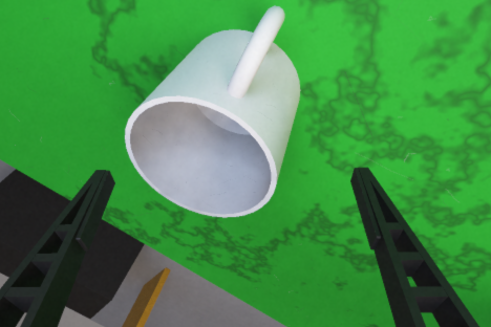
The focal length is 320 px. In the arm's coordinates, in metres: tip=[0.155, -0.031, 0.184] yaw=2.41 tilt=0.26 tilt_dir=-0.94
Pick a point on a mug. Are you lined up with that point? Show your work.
Mug: at (207, 139)
Spot straight below the gripper: (278, 66)
Gap right in the picture: about -0.051 m
Gap up in the picture: about -0.057 m
Picture right, in the arm's axes = (cos(yaw), sin(yaw)) = (cos(2.41), sin(2.41)) = (-0.744, 0.668)
Picture up, in the arm's axes = (-sin(yaw), cos(yaw)) = (-0.668, -0.744)
Move = gap right * picture right + gap up * picture up = -0.051 * (-0.744, 0.668) + (-0.057) * (-0.668, -0.744) = (0.076, 0.008) m
Goal = tip + move = (0.155, -0.031) + (0.076, 0.008) = (0.231, -0.023) m
Length of the move = sqrt(0.076^2 + 0.008^2) = 0.076 m
Lined up (within 0.02 m)? 0.076 >= 0.02, so no
